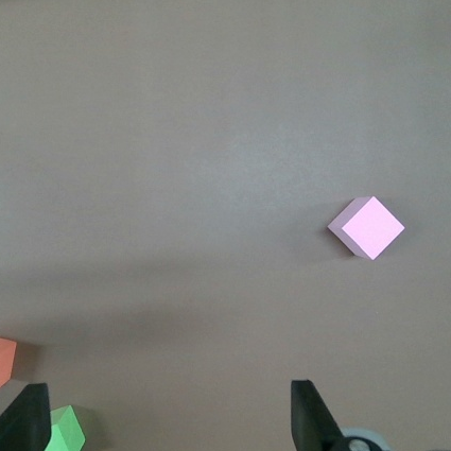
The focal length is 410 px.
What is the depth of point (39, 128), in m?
0.600
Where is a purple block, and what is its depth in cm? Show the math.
Position in the image: (367, 227)
Edge pixels: (347, 207), (386, 246)
Apparent span = sqrt((386 - 347)**2 + (246 - 207)**2) = 55 px
Real span ~ 7.3 cm
Depth = focal length * real span / apparent span = 410 * 7.3 / 55 = 54.4 cm
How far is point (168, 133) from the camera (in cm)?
59.6
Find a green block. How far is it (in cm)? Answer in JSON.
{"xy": [67, 439], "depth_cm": 56.9}
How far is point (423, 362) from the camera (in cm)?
60.7
